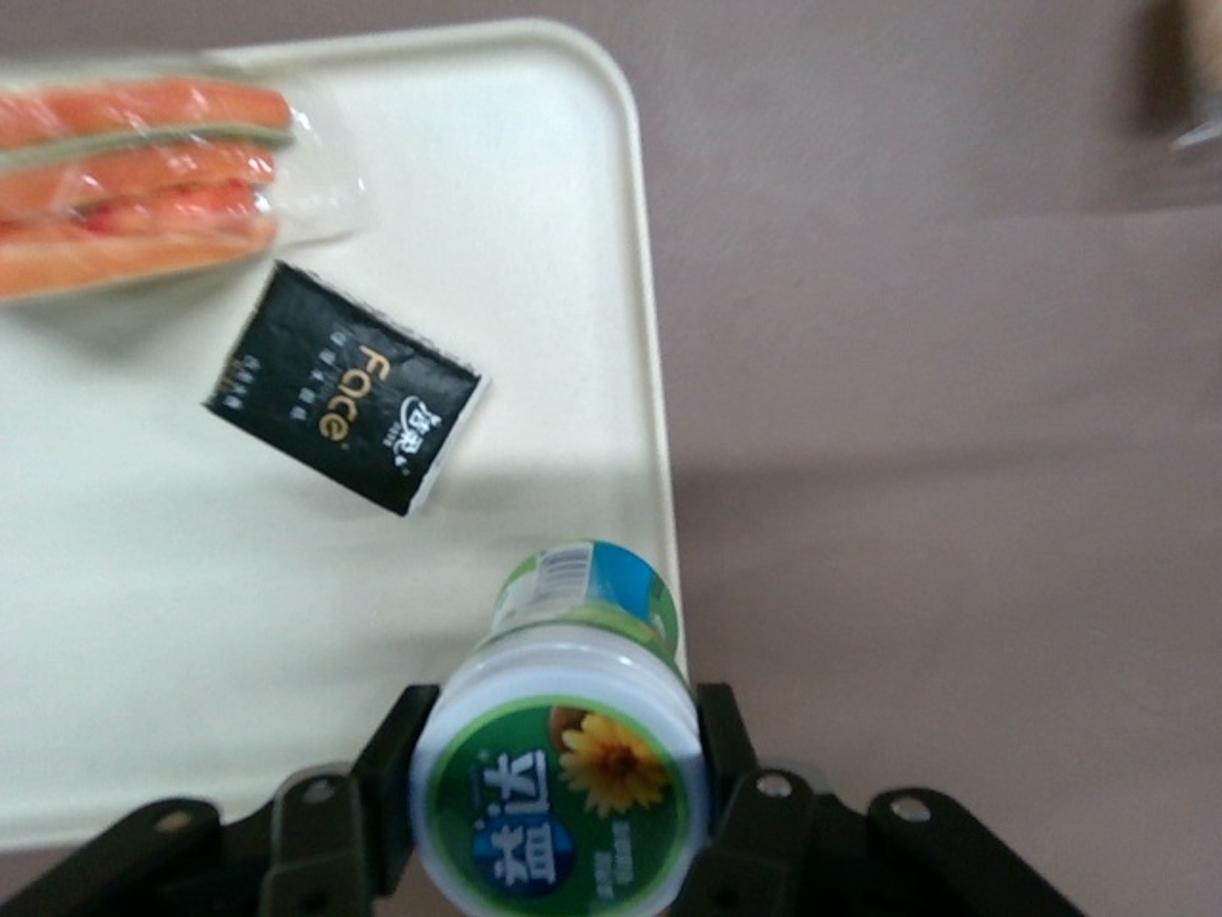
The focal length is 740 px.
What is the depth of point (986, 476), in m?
0.270
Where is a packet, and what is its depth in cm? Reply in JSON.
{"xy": [344, 388], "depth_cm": 23.1}
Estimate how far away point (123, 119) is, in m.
0.188
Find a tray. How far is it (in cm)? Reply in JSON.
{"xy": [228, 629], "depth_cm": 27.5}
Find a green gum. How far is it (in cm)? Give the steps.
Location: (560, 774)
Edge pixels: (424, 729), (697, 729)
Size in pixels = 697 − 424 = 273 px
True size ≈ 4.7 cm
Distance from the camera = focal length × true size / size in pixels = 740 × 4.7 / 273 = 12.7 cm
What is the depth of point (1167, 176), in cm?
25.2
